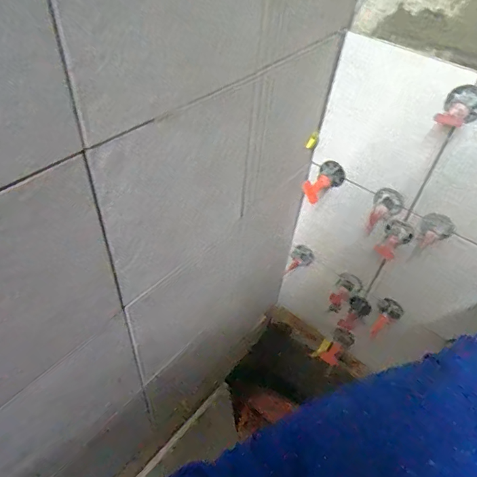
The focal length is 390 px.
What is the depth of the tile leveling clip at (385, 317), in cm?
52.2
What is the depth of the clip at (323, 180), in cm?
44.5
